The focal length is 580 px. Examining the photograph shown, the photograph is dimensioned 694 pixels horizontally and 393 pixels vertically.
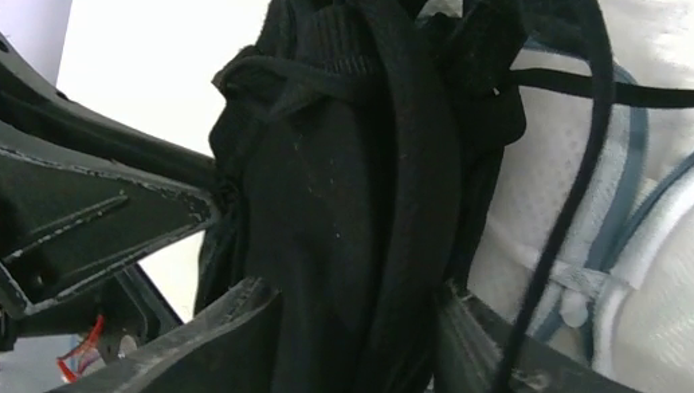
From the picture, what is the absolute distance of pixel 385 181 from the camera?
13.8cm

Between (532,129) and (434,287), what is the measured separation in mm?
96

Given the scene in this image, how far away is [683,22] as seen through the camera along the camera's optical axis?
0.173 meters

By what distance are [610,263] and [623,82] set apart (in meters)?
0.058

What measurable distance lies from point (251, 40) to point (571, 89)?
218 mm

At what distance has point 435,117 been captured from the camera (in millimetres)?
133

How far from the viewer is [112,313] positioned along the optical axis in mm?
453

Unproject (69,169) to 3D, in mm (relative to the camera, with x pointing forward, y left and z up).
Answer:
(213, 100, 10)

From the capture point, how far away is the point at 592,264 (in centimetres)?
18.8

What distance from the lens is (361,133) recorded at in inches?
5.40

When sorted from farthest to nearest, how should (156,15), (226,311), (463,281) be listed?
1. (156,15)
2. (463,281)
3. (226,311)

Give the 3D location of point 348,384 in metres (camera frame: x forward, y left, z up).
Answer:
(0.144, 0.000, -0.047)

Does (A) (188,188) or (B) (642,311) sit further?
(A) (188,188)

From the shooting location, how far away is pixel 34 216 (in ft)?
0.718

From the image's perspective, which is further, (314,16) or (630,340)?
(630,340)

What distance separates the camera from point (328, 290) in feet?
0.475

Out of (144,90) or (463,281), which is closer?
(463,281)

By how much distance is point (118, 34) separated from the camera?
52.0cm

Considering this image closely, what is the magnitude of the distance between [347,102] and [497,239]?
102mm

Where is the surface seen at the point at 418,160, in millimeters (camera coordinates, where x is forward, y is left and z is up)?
(129, -16, 8)

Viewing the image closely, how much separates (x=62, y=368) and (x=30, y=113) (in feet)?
1.060

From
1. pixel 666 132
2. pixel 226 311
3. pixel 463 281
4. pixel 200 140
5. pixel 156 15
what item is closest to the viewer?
pixel 226 311

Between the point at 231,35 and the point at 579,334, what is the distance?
27.9 centimetres
